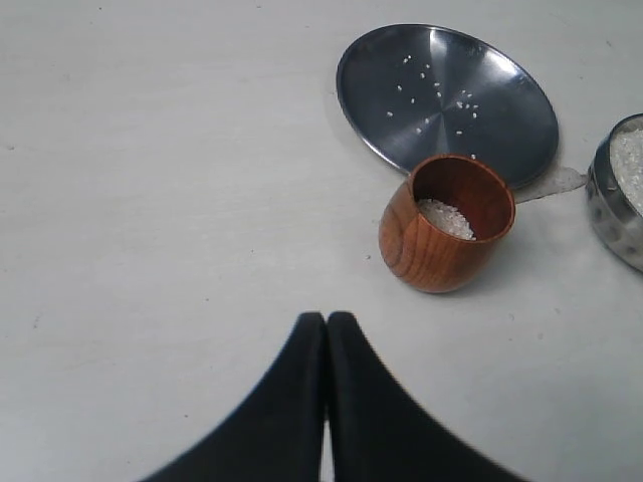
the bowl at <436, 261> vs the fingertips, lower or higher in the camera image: Higher
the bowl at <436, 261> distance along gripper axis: 170 millimetres
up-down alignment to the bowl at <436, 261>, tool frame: 57 millimetres down
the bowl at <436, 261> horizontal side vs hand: Right
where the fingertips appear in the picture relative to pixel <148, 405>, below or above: Above
